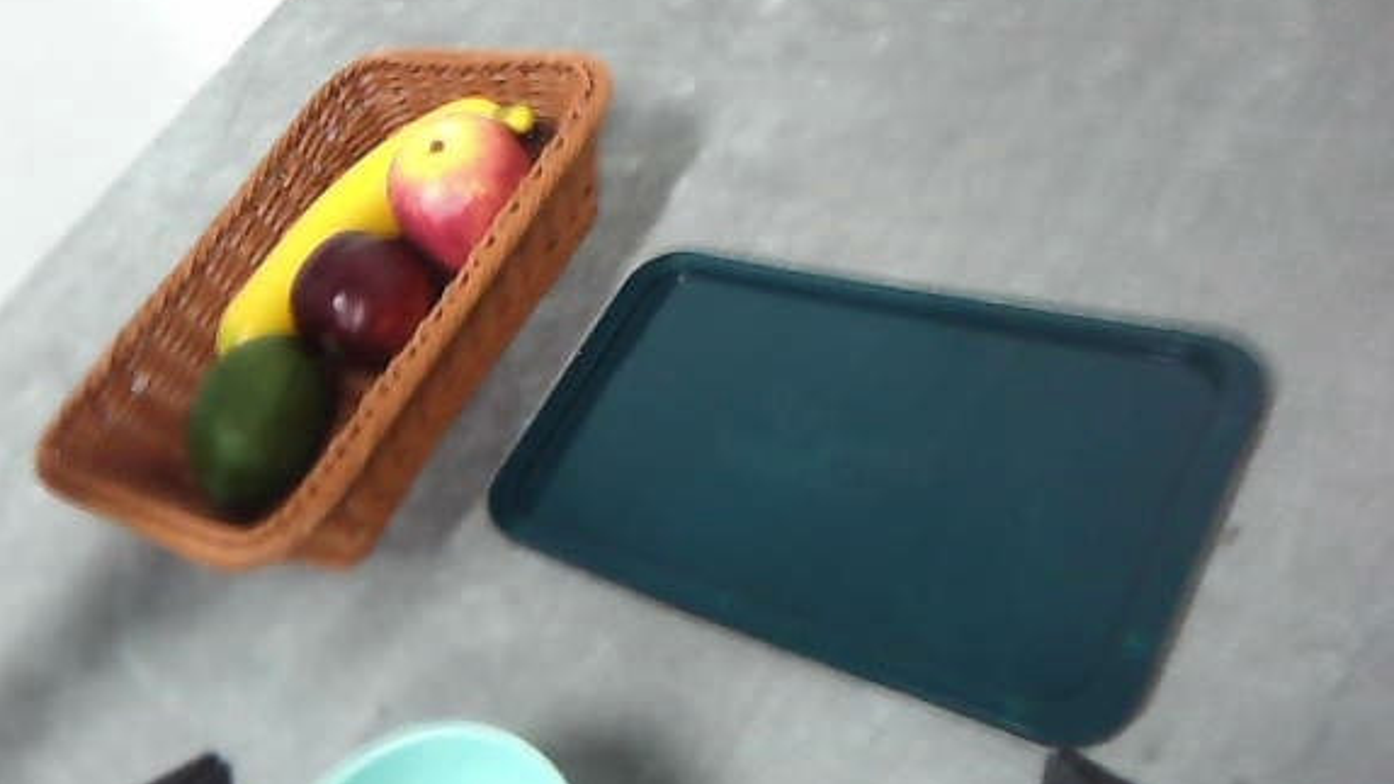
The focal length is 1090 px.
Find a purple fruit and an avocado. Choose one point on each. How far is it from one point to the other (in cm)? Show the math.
Purple fruit: pixel (363, 294), depth: about 49.0 cm
Avocado: pixel (258, 421), depth: about 48.8 cm
Difference in the image plane: about 7.3 cm
Depth difference = 49.0 - 48.8 = 0.2 cm
Distance = sqrt(difference in the image plane^2 + depth difference^2) = sqrt(7.3^2 + 0.2^2) = 7.3 cm
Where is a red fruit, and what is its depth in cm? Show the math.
Pixel: (455, 175)
Edges: (408, 238), (493, 117)
Span in pixels = sqrt((493 - 408)^2 + (238 - 117)^2) = 148 px
Physical span: about 6.8 cm
Depth = focal length * physical span / span in pixels = 1090 * 6.8 / 148 = 50.1 cm
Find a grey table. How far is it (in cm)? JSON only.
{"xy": [933, 93], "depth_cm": 50.8}
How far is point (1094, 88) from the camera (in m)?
0.472
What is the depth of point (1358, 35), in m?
0.435
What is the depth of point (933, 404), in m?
0.415
